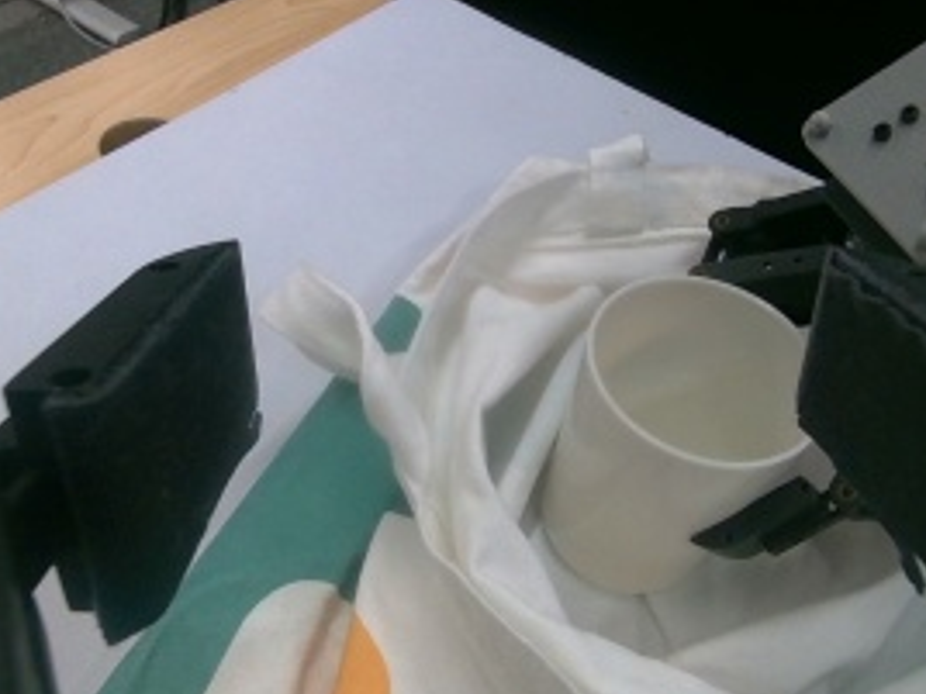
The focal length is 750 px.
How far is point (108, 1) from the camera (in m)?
1.594
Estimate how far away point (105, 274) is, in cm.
33.6
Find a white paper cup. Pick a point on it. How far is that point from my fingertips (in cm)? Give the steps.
Where the fingertips would meet: at (513, 327), depth ≈ 10.8 cm
White paper cup: at (692, 478), depth ≈ 21.3 cm
Forward = object depth − fingertip depth = 21.3 − 10.8 = 10.5 cm
Right of the fingertips ≈ 5.5 cm
Down from the fingertips ≈ 3.8 cm
Distance = √(forward² + right² + down²) = √(10.5² + 5.5² + 3.8²) = 12.4 cm
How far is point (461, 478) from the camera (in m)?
0.208
